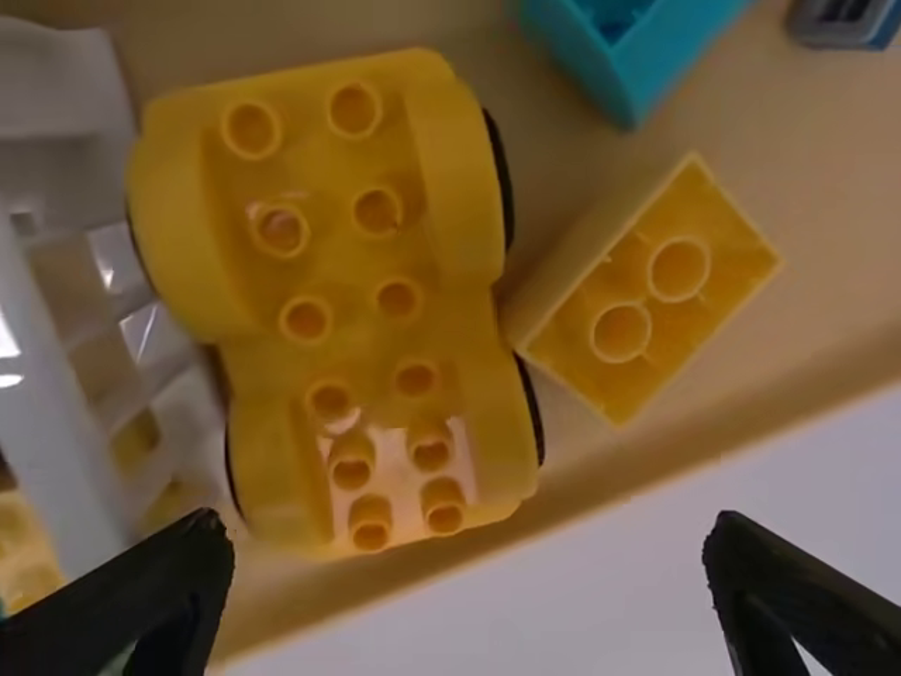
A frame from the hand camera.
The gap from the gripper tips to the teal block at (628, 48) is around 3.5 in.
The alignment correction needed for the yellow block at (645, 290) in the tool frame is 1.4 in right and 1.4 in up.
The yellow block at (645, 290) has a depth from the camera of 4.2 in.
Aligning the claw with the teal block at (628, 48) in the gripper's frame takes 1.1 in right and 3.0 in up.
